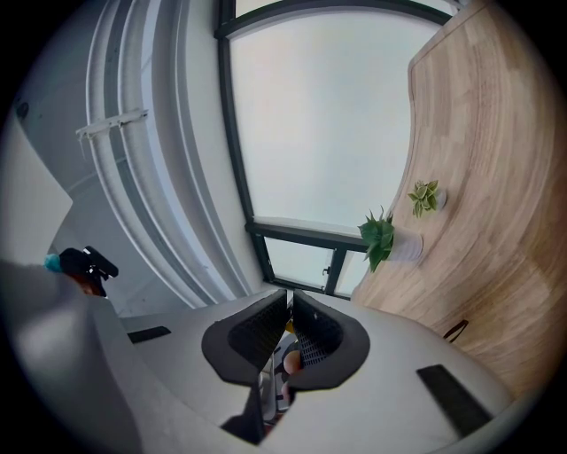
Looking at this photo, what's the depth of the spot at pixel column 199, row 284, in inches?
40.5 in.
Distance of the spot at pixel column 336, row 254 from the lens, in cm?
109.8 cm.
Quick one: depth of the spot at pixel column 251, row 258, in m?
1.433 m.
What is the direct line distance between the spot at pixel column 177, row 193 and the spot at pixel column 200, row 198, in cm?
17.2 cm.
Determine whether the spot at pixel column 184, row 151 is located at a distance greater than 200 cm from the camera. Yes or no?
No.
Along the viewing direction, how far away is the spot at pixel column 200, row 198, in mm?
887 mm.
